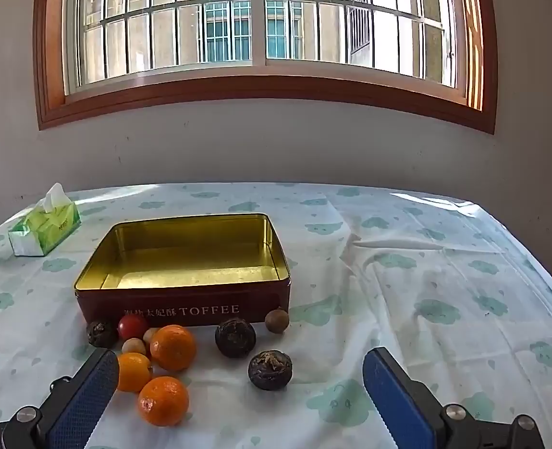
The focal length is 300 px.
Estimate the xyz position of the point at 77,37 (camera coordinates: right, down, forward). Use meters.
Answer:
(-0.704, -0.750, 0.765)

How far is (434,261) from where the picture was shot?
432 mm

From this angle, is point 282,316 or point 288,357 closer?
point 288,357

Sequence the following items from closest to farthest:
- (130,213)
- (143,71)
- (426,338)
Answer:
(426,338) < (130,213) < (143,71)

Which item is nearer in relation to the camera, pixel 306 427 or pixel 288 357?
pixel 306 427

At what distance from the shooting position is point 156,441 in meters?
0.164

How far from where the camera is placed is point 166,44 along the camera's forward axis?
2.883 ft

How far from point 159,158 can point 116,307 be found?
0.658 m

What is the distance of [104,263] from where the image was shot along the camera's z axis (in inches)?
13.59

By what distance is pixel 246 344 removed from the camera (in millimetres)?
251

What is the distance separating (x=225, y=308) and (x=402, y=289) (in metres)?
0.230

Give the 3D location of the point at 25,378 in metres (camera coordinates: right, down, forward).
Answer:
(-0.248, 0.145, 0.184)

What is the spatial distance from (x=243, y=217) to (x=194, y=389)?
26.7 centimetres

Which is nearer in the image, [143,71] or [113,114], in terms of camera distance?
[113,114]

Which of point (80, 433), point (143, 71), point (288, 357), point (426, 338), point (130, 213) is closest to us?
point (80, 433)

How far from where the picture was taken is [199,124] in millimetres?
791

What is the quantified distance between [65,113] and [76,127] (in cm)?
6.9

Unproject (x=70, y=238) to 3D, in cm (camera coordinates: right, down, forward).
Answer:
(-38.5, 1.5, 46.1)

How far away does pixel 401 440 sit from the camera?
66mm

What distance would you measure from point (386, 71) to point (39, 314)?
3.394 ft

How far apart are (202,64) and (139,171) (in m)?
0.398

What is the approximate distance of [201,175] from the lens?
0.850 m

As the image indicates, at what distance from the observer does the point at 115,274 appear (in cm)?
36.2
